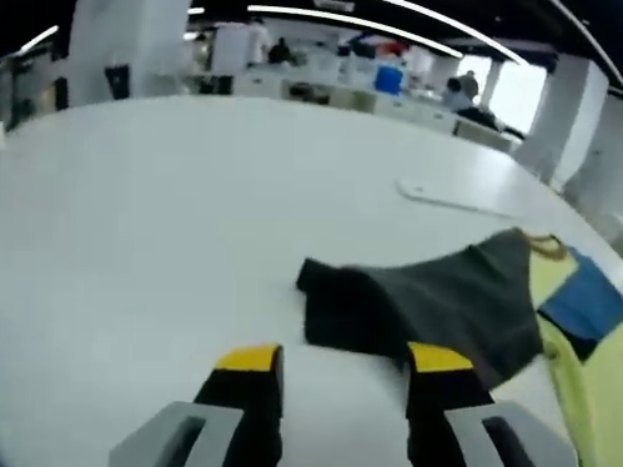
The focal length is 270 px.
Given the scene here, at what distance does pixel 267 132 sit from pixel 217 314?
39.3 cm

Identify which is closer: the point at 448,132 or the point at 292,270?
the point at 292,270

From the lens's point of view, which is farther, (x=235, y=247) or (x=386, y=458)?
(x=235, y=247)

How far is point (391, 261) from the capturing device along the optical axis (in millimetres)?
222

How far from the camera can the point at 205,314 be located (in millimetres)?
155

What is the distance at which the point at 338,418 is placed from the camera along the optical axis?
0.368 ft

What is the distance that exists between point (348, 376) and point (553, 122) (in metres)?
4.98

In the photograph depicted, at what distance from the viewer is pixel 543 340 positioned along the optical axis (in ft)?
0.49

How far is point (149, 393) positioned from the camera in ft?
0.34

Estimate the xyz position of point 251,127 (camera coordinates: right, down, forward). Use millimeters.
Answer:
(-121, -206, 486)

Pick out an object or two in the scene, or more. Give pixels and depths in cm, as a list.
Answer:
- grey sleeve [431,310]: 16.9 cm

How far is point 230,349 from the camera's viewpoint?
0.14 m

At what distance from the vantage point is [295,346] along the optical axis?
147 mm

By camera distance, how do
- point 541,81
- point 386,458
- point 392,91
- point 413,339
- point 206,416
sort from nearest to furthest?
point 206,416, point 386,458, point 413,339, point 392,91, point 541,81

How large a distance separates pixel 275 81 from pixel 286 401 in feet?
7.00

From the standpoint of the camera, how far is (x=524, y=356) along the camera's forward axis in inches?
5.52

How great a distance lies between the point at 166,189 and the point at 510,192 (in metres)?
0.63

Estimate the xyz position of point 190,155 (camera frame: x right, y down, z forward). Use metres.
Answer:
(-0.179, -0.112, 0.348)
